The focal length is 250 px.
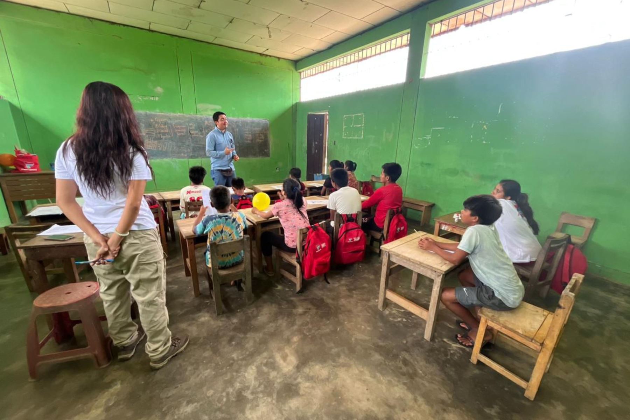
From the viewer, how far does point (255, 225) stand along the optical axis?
2.57m

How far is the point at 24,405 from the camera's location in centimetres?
138

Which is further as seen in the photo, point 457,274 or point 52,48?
point 52,48

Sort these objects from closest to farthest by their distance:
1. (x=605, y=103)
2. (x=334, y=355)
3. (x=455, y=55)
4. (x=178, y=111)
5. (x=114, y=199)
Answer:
1. (x=114, y=199)
2. (x=334, y=355)
3. (x=605, y=103)
4. (x=455, y=55)
5. (x=178, y=111)

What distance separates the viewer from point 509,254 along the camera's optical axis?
2.28m

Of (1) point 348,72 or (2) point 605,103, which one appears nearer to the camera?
(2) point 605,103

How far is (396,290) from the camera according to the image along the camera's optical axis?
2.55 metres

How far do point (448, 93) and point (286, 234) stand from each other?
136 inches

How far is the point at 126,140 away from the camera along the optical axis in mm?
1270

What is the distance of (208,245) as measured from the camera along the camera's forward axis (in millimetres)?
2008

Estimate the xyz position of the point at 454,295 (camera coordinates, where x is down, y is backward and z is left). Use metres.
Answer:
(0.61, -1.79, -0.99)

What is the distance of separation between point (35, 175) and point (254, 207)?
11.5 feet

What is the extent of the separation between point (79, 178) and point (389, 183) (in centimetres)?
278

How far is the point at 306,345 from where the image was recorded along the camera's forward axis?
1.84 meters

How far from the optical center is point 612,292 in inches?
101

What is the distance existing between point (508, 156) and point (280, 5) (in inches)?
162

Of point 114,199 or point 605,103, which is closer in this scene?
point 114,199

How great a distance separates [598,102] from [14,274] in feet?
21.4

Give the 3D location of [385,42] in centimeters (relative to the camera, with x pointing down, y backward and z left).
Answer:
(-326, -489, -137)

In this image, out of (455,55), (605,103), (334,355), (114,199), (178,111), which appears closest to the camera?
(114,199)

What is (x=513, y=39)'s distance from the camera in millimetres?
3297

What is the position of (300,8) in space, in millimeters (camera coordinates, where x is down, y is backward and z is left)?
(-3313, -4125, 233)

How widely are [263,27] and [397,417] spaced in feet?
19.8
